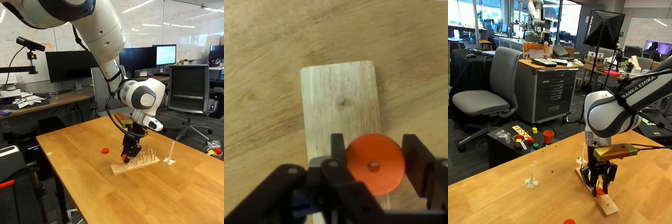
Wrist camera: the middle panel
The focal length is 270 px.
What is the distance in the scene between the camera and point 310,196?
116 millimetres

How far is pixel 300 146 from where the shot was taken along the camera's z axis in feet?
0.660

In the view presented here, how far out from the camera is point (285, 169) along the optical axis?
0.381ft

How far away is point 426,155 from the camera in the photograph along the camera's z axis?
0.138m

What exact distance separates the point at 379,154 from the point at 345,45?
0.312 feet

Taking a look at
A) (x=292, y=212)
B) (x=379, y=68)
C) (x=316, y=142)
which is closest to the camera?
(x=292, y=212)

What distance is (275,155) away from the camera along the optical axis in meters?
0.200

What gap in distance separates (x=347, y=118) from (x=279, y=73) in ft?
0.210

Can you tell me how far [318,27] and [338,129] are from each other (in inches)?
3.25

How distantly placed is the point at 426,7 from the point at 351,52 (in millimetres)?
68

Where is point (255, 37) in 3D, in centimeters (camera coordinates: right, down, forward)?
(-6.3, -5.8, 21.0)

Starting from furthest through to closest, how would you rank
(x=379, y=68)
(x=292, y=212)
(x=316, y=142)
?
1. (x=379, y=68)
2. (x=316, y=142)
3. (x=292, y=212)

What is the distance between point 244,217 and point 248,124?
0.402 ft

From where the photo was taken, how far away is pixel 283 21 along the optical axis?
212 mm

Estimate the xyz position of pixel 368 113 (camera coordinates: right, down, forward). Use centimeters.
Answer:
(2.2, 0.1, 19.1)

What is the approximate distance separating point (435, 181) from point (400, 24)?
13.8 cm

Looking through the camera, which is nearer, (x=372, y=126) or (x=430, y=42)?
(x=372, y=126)

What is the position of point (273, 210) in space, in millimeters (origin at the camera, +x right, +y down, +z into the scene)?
(-22, 34, 93)

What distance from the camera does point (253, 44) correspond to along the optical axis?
0.686ft

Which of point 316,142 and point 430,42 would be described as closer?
point 316,142

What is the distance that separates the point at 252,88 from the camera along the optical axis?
0.205 metres

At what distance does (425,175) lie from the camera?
13.4 cm
